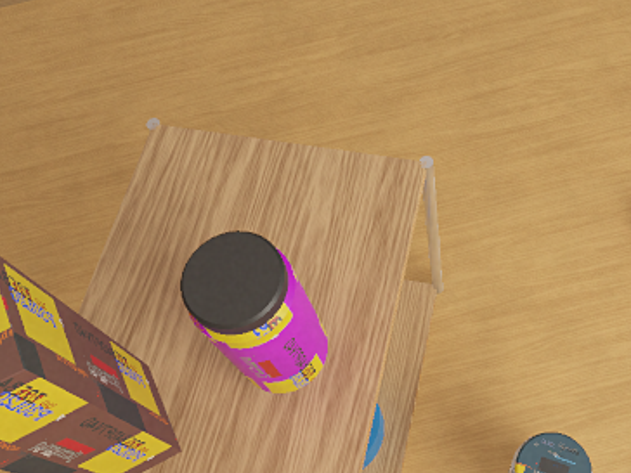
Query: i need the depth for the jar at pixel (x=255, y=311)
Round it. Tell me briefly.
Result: The depth of the jar at pixel (x=255, y=311) is 18 inches.
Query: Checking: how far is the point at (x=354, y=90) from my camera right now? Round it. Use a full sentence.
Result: The point at (x=354, y=90) lies at roughly 41 inches from the camera.
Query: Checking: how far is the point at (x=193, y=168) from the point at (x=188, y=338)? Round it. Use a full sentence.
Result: The Euclidean distance from the point at (x=193, y=168) to the point at (x=188, y=338) measures 6 inches.
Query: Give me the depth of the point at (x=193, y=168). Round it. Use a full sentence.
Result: The point at (x=193, y=168) has a depth from the camera of 27 inches.
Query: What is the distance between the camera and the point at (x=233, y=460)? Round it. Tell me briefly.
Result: The camera depth at the point at (x=233, y=460) is 23 inches.
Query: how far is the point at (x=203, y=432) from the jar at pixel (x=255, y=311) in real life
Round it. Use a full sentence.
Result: Going straight from the jar at pixel (x=255, y=311) to the point at (x=203, y=432) covers 7 inches.
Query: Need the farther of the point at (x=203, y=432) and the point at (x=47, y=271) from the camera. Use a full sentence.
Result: Between the point at (x=203, y=432) and the point at (x=47, y=271), the greater distance from the camera belongs to the point at (x=47, y=271).
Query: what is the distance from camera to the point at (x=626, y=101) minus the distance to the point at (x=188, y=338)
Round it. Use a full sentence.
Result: The point at (x=626, y=101) sits deeper in the scene than the point at (x=188, y=338), by 14 inches.
